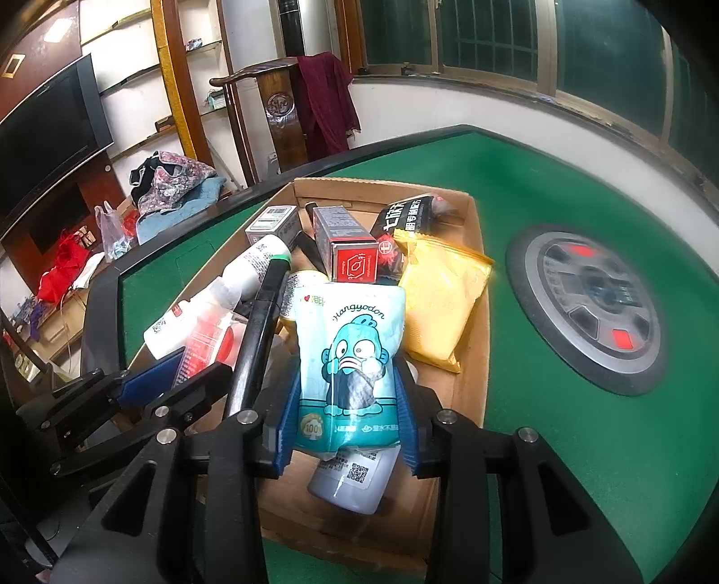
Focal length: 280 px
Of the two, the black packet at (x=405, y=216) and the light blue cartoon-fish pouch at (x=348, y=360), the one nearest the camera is the light blue cartoon-fish pouch.
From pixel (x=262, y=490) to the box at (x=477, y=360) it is 136mm.
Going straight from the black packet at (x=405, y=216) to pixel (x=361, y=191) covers 102mm.
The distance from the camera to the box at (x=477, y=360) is 135mm.
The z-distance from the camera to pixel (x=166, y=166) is 1065mm.
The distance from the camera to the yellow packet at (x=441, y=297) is 156mm.
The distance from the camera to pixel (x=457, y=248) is 163mm.
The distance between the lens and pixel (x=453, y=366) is 147mm.
